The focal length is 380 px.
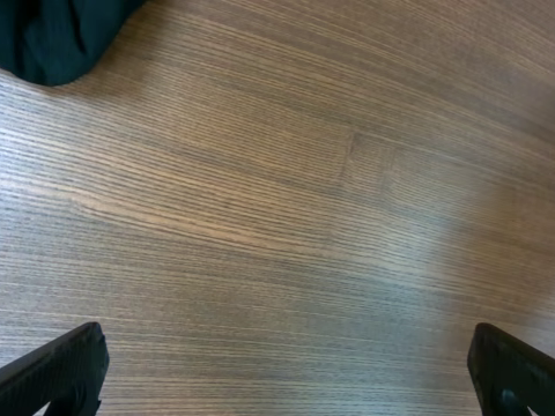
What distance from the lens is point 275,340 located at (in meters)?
0.256

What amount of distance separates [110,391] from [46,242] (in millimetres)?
95

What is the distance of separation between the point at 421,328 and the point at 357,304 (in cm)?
6.3

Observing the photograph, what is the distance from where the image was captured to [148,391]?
0.760 feet

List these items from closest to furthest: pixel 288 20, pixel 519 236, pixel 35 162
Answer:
pixel 35 162, pixel 288 20, pixel 519 236

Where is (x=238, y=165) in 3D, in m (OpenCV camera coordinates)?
(-0.025, -0.027, 0.246)

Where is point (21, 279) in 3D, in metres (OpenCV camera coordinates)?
(-0.141, 0.039, 0.210)

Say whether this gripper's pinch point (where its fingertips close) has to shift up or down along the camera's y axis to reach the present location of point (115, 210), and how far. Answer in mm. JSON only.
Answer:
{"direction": "up", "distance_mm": 32}

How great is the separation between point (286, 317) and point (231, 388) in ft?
0.191

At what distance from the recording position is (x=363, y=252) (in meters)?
0.276

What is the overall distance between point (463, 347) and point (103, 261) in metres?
0.284

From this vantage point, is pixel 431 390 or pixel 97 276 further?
pixel 431 390

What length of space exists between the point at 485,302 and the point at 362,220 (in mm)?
141

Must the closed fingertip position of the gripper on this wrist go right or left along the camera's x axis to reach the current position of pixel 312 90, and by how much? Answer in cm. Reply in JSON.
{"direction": "right", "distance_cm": 2.2}

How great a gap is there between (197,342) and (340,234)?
12.1 centimetres

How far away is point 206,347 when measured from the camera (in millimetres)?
242

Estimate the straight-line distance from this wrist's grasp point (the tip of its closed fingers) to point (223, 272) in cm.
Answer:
15.4

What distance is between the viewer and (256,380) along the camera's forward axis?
9.94 inches

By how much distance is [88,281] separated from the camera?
0.220 metres

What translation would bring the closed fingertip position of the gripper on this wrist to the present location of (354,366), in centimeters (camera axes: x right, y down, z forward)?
(5.5, 8.4, 18.0)

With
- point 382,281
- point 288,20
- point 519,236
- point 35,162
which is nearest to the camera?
point 35,162

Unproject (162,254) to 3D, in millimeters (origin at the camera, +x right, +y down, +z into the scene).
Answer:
(-70, 29, 233)

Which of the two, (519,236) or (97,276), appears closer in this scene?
(97,276)

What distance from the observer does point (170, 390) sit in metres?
0.236

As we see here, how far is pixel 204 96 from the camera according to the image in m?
0.239

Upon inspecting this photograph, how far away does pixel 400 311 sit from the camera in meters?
0.287
